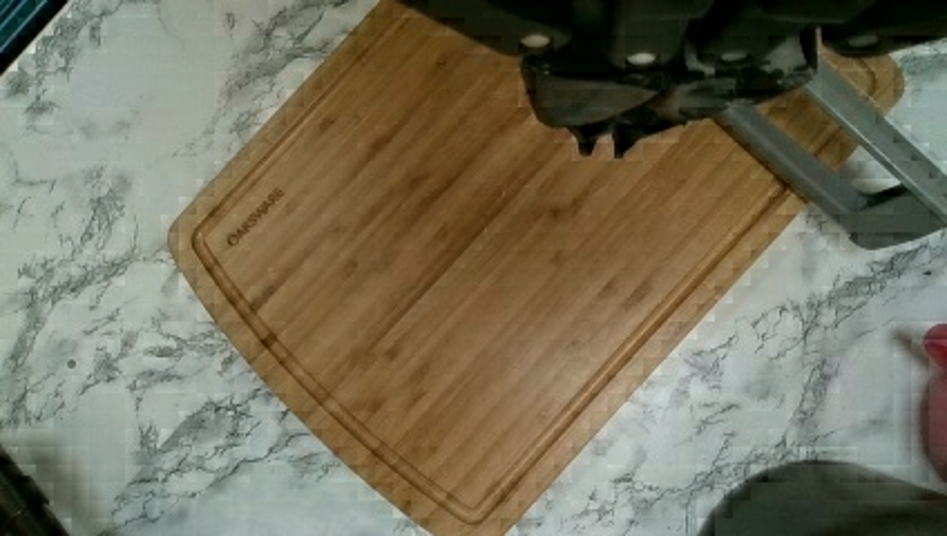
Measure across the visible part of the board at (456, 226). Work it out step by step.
Physical size ≈ 29.7 cm
Endpoints: (303, 86), (633, 387)
Apparent size = √((633 − 303)² + (387 − 86)²) = 447 px
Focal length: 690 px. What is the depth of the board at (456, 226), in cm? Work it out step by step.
Depth = focal length × physical size / apparent size = 690 × 29.7 / 447 = 45.8 cm
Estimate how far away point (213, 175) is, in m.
0.486
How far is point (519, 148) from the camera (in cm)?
44.4
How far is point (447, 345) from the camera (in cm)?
43.5
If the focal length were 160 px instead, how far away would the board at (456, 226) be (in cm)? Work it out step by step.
Depth = focal length × physical size / apparent size = 160 × 29.7 / 447 = 10.6 cm
